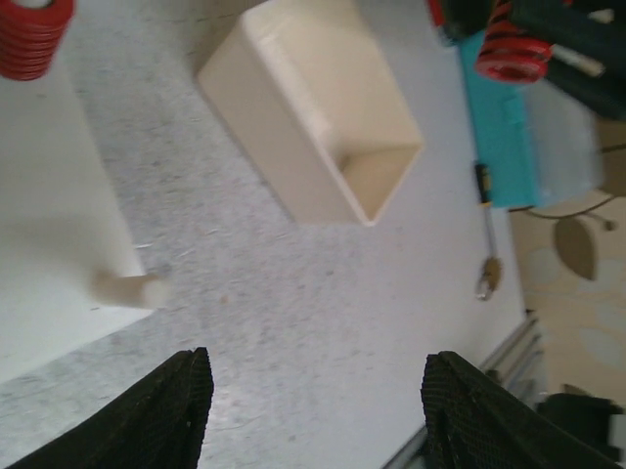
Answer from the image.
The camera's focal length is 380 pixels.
The z-distance from the camera to the bare white peg near [127, 287] is 154 millimeters.
From the hand's current position, the bare white peg near [127, 287] is to the left.
